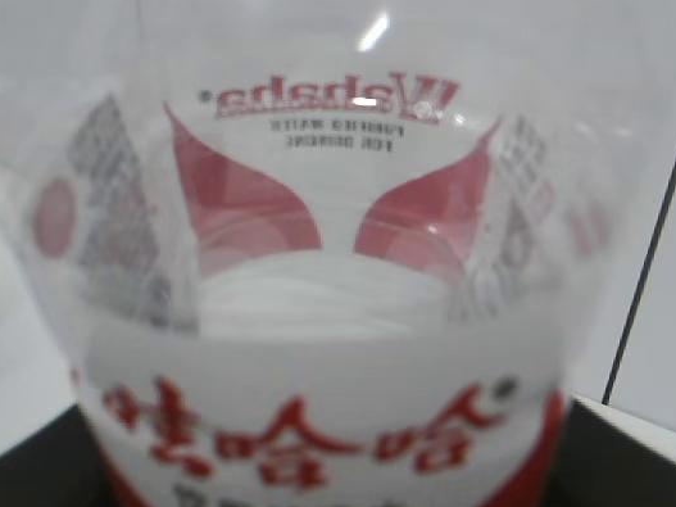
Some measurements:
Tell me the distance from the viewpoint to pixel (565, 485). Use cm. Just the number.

6.8

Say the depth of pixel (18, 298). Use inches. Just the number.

19.9

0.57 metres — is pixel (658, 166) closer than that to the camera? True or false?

true

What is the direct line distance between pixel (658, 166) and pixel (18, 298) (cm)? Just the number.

46.5

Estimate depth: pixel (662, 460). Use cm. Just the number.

7.3

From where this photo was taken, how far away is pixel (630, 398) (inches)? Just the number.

15.9

